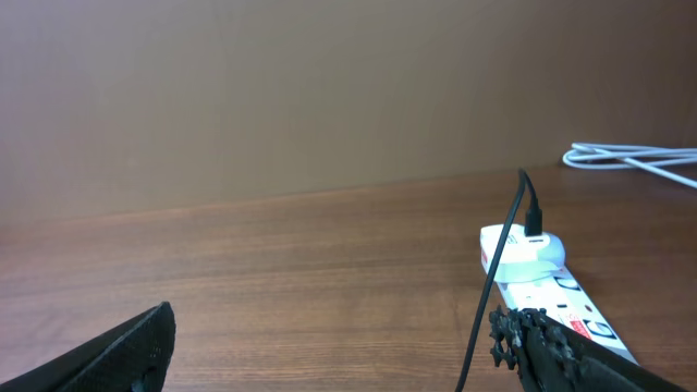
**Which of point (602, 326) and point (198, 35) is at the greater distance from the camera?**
point (198, 35)

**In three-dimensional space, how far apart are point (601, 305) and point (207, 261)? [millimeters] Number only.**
454

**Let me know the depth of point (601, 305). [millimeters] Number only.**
317

